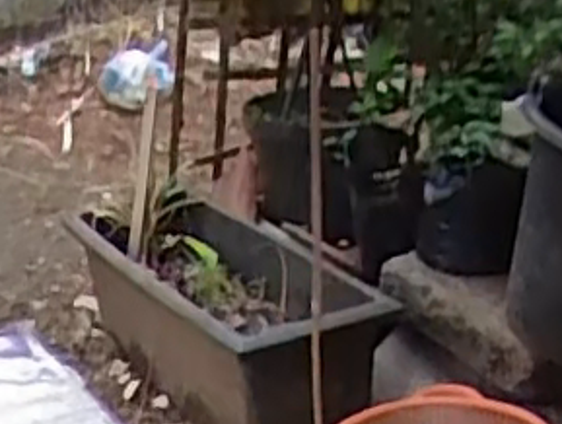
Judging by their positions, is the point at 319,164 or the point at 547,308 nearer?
the point at 547,308

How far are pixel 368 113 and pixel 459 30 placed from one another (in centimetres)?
27.7

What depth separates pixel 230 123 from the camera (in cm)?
285.7

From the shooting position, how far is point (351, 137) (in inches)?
70.89

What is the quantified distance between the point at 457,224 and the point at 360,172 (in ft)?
1.146

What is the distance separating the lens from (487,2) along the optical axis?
1961 millimetres

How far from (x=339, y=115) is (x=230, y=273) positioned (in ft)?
1.037

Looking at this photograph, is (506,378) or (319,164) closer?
(506,378)

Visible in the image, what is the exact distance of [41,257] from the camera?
7.406 feet

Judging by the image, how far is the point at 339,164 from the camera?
5.787ft

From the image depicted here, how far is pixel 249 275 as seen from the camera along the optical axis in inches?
65.71

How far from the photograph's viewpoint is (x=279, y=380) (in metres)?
1.364

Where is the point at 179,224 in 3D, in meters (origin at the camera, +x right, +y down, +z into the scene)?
(-0.158, 0.020, 1.779)

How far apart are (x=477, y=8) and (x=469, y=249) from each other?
2.134 ft

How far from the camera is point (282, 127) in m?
1.886

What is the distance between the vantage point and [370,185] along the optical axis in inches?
64.85

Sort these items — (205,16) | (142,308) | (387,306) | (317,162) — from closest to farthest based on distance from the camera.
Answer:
1. (387,306)
2. (142,308)
3. (317,162)
4. (205,16)

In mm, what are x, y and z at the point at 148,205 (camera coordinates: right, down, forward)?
(-211, -11, 1819)

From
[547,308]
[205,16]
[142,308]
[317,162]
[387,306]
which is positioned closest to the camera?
[547,308]

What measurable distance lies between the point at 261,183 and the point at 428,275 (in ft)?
1.889

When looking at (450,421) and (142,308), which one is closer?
(450,421)

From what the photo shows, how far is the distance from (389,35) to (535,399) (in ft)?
2.780

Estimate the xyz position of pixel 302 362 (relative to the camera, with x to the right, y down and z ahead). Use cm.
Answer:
(2.5, 17.8, 134.6)
